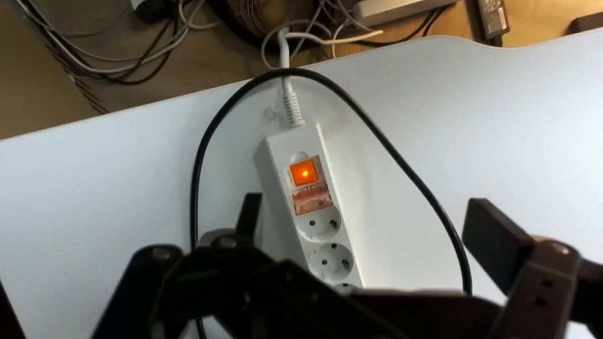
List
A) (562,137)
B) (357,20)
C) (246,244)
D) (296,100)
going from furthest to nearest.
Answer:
1. (357,20)
2. (562,137)
3. (296,100)
4. (246,244)

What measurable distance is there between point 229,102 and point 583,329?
433 millimetres

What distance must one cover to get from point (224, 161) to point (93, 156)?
12.4 centimetres

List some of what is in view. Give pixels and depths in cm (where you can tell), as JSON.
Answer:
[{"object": "black cable", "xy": [401, 160]}, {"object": "white power strip", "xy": [298, 140], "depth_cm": 31.9}]

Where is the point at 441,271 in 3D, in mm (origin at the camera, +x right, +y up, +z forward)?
(144, -105, 389)

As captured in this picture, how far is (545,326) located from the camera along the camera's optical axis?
76 mm

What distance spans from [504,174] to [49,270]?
1.509ft

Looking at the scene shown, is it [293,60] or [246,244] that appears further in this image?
[293,60]

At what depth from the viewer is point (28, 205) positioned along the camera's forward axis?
360mm

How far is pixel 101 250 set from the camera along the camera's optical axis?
1.222 ft

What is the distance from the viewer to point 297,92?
0.348 metres

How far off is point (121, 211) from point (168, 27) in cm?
79.2

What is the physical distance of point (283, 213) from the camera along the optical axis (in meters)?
0.371

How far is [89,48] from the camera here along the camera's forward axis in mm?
1015

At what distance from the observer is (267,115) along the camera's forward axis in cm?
35.1

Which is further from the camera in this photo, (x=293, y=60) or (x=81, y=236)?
(x=293, y=60)

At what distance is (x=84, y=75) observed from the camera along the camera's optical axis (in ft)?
3.363

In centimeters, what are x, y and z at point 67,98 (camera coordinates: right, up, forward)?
(-49.8, 15.2, 79.3)
